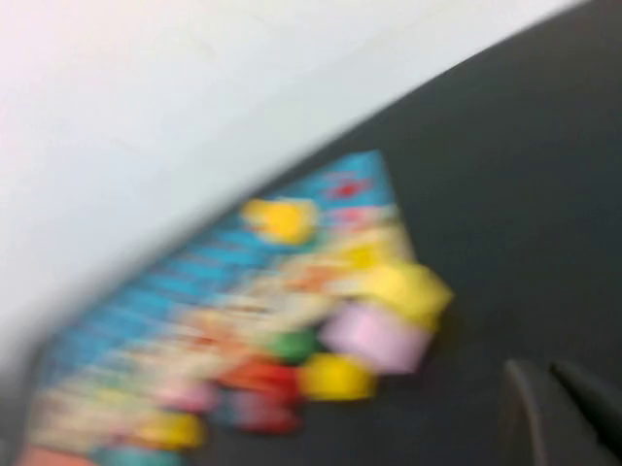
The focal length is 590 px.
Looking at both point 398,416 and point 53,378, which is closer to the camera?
point 398,416

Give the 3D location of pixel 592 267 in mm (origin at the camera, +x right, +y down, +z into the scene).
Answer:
(178, 17, 364)

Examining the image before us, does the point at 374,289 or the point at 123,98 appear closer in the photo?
the point at 374,289

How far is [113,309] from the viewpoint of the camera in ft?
2.231

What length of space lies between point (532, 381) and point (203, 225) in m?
0.606

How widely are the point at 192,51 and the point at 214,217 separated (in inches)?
7.30

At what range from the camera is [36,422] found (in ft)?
2.040

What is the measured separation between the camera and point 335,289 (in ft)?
1.595

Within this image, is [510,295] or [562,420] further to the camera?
[510,295]

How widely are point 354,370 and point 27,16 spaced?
0.470m

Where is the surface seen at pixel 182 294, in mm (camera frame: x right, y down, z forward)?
(-127, 58, 616)

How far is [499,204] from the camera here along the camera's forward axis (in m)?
0.440

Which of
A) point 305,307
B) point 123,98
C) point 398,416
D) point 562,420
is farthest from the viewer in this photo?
point 123,98

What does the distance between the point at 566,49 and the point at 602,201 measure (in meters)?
0.189

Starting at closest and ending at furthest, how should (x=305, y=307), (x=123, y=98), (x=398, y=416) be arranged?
(x=398, y=416)
(x=305, y=307)
(x=123, y=98)

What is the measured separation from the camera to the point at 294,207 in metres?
0.586

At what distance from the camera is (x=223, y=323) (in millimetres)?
545

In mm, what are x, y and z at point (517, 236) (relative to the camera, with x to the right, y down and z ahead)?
(149, -2, 411)

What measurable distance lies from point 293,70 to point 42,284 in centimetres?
47.7

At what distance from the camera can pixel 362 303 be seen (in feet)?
1.425

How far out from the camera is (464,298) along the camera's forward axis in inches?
15.94

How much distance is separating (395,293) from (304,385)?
3.86 inches

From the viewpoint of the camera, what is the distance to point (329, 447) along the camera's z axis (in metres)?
0.396
